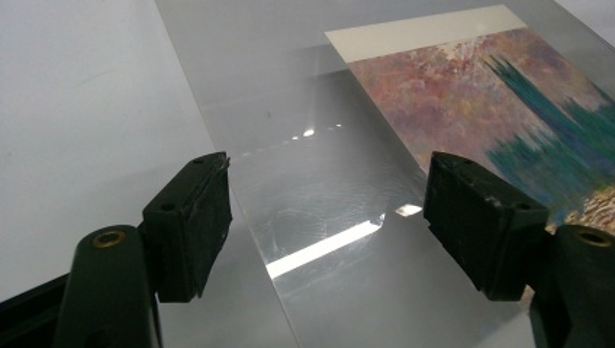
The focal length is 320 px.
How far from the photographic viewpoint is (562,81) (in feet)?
0.54

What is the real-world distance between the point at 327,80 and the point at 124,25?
0.10m

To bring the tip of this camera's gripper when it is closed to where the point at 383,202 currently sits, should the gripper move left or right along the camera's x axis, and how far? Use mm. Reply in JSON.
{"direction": "right", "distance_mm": 27}

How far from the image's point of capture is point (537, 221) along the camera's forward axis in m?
0.07

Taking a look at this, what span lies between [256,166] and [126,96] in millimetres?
65

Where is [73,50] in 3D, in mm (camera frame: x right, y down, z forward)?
(-105, -56, 140)

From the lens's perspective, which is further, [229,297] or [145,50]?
[145,50]

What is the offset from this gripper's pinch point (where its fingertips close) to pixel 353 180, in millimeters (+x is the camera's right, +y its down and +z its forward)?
(12, 1, 42)

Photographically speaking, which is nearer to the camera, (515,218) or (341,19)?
(515,218)

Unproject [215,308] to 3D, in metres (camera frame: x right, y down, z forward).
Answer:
(-0.035, 0.051, 0.120)

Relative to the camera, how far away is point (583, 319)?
0.05 meters

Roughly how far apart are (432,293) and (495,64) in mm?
120

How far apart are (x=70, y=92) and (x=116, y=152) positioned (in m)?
0.04

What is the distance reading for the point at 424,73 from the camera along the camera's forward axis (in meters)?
0.15

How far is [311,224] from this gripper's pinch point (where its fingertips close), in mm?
37

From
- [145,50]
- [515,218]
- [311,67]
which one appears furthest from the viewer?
[311,67]

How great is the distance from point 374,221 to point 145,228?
0.10 m

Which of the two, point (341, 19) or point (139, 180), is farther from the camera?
point (341, 19)

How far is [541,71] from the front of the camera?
165 mm

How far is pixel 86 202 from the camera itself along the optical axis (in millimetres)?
121

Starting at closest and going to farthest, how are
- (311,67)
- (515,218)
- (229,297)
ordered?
1. (515,218)
2. (229,297)
3. (311,67)

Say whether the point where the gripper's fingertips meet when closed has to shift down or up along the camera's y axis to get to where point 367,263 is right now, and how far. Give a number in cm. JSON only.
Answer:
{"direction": "down", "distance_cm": 3.8}

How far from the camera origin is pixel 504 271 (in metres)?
0.07

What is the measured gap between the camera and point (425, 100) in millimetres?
137

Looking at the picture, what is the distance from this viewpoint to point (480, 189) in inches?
3.04

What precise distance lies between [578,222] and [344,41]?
0.12 meters

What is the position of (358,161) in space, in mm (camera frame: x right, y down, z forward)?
(26, -6, 158)
